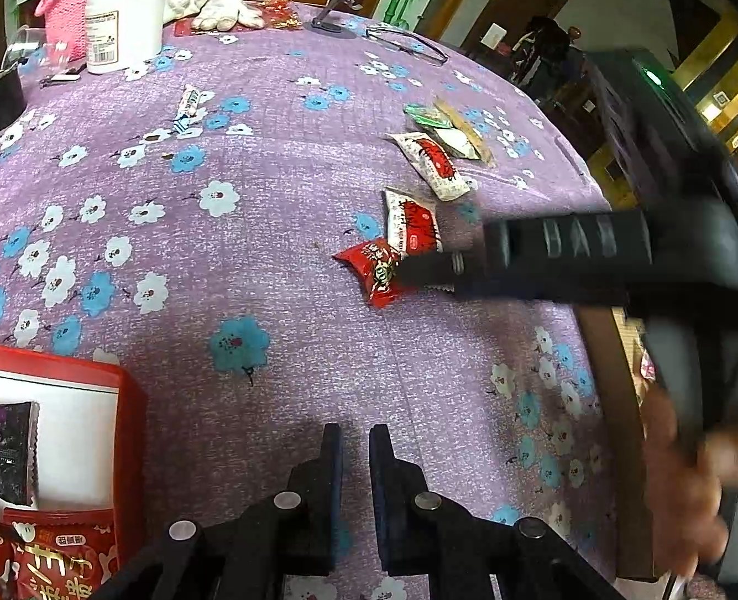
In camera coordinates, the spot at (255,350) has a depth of 13.9 centimetres.
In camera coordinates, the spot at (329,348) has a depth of 15.2 centimetres.
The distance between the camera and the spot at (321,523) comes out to 6.4 centimetres.
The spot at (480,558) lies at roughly 4.9 centimetres from the camera.
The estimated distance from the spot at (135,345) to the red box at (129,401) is 3.6 centimetres.
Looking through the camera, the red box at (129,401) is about 9.2 centimetres away.
